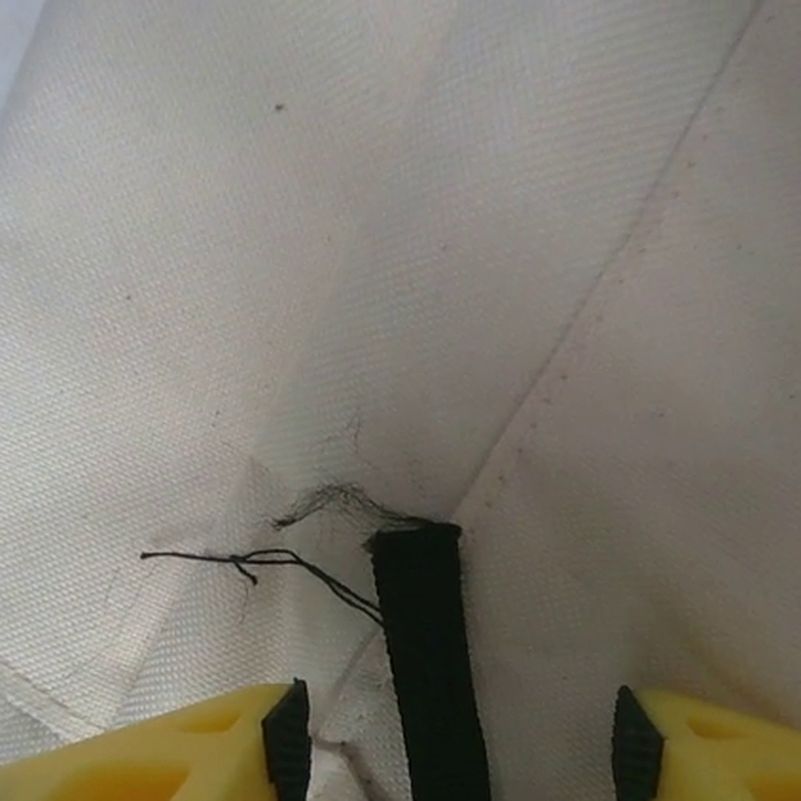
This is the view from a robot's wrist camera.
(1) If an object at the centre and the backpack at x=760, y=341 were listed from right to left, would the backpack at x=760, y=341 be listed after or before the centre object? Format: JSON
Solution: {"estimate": "before"}
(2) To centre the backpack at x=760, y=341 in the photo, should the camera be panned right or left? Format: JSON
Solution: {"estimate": "right"}
